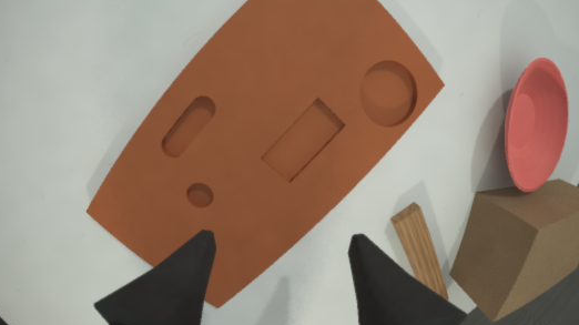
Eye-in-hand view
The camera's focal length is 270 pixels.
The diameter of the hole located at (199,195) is 0.6 inches.
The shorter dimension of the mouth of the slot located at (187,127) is 0.5 inches.
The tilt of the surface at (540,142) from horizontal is 37°.
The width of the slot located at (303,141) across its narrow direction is 0.8 inches.
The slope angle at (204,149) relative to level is 0°.
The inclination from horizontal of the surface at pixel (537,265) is 0°.
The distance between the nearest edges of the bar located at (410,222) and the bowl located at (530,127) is 2.9 inches.
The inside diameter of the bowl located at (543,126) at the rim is 3.9 inches.
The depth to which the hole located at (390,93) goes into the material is 0.2 inches.
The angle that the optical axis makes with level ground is 72°.
